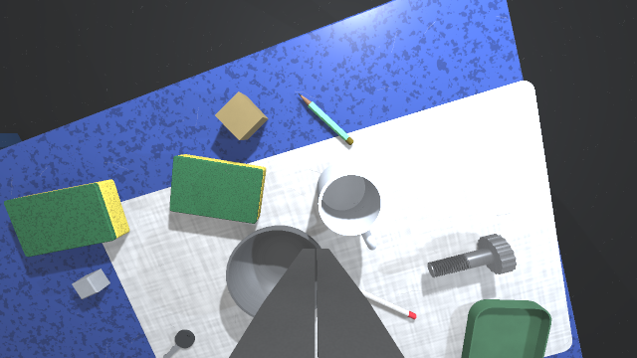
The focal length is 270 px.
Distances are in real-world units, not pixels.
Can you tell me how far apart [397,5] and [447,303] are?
39.7 centimetres

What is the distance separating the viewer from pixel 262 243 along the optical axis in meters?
0.349

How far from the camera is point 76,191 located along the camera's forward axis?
0.308 m

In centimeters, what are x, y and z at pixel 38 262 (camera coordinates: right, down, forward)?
(-37.5, 11.1, 35.5)

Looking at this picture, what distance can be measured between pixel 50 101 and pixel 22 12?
1.225ft

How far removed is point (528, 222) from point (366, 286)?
0.771 feet

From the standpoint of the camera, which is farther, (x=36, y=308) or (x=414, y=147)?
(x=36, y=308)

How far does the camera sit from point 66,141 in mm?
329

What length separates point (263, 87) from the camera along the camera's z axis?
0.323 metres

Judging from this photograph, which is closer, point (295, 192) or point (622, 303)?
point (295, 192)

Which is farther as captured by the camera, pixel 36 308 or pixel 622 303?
pixel 622 303

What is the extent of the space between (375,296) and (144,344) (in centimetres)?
33.6

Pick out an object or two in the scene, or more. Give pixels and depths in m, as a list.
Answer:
- bolt (488,255): 0.332 m
- pencil (327,120): 0.323 m
- sponge (217,188): 0.316 m
- bowl (264,264): 0.357 m
- cube (241,116): 0.292 m
- mug (349,201): 0.345 m

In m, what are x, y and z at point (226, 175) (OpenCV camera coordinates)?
(-0.109, -0.004, 0.313)

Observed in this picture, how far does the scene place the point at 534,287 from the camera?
37.6 cm

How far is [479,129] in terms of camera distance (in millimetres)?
337

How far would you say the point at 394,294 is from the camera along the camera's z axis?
14.70 inches

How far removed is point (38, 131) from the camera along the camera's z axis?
3.996 ft
